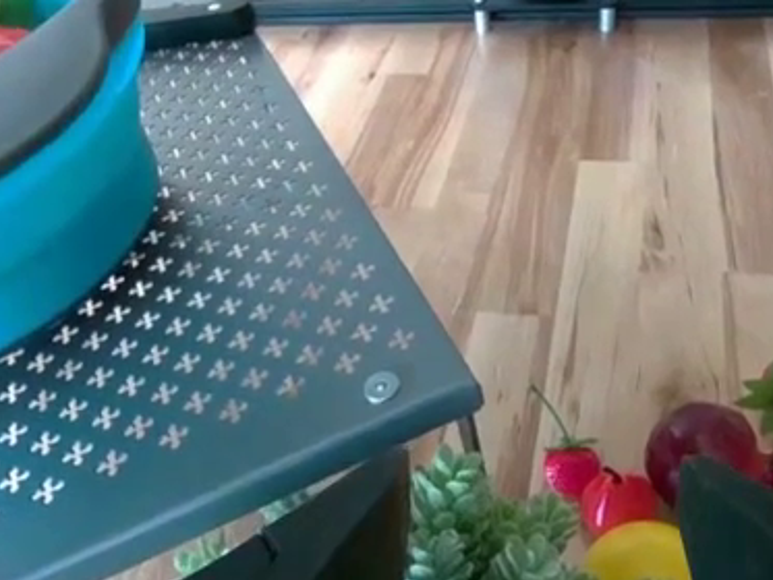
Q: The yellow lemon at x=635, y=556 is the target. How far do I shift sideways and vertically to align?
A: Correction is 4.6 centimeters right and 9.3 centimeters down.
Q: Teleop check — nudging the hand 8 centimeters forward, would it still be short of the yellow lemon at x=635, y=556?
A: Yes
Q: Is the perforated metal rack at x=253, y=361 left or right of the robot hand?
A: Confirmed: left.
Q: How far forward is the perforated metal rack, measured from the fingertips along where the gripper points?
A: I'd say 8.4 centimeters.
